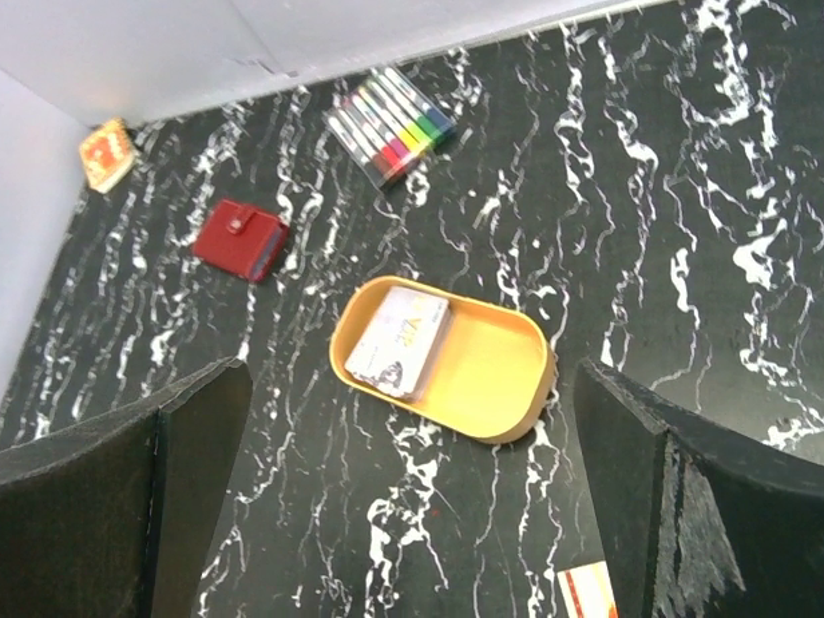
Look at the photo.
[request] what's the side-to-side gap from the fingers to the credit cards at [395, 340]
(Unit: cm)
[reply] left 2.6
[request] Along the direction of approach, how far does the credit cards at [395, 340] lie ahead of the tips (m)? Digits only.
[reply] 0.214
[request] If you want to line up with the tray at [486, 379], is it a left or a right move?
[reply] right
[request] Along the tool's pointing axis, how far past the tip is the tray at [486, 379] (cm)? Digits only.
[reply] 17.9
